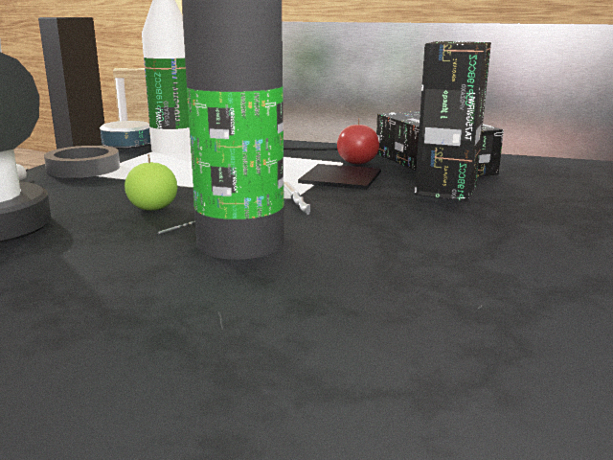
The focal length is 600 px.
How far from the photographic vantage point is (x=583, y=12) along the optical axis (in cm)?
257.4

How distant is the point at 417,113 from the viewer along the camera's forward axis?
972 mm

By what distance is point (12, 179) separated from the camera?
629 millimetres

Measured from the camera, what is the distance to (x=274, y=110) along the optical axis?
541 mm

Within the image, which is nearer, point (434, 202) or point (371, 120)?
point (434, 202)

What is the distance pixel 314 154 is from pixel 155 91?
271 millimetres

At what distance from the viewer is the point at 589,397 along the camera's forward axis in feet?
1.202

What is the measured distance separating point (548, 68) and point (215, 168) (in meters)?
0.873

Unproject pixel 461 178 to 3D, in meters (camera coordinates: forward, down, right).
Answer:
(0.740, -0.063, 0.190)

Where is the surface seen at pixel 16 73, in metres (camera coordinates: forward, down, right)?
(0.591, -0.154, -0.284)

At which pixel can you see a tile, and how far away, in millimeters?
(340, 176), 827 millimeters

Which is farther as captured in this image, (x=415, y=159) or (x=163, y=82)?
(x=163, y=82)

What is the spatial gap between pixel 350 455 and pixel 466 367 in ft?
0.387

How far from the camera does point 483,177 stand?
0.851m

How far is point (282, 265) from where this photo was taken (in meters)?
0.554

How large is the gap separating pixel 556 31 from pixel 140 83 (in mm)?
1450

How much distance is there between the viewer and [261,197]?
55.5cm

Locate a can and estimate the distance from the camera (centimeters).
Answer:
(125, 134), 100.7 centimeters

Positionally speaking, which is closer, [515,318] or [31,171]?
[515,318]
